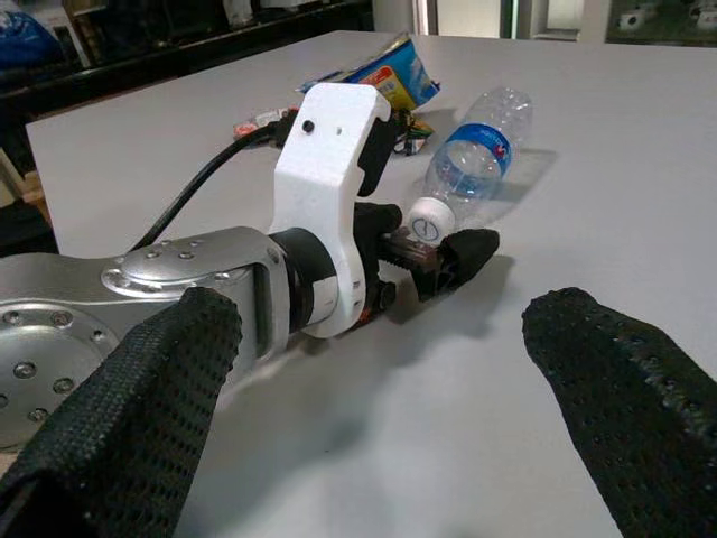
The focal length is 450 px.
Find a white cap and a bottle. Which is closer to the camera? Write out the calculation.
White cap: at (431, 219), depth ≈ 27.8 cm
Bottle: at (468, 167), depth ≈ 32.5 cm
Depths: 27.8 < 32.5
Closer: white cap
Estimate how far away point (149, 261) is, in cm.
17.2
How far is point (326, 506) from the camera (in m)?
0.184
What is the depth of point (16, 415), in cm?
14.2
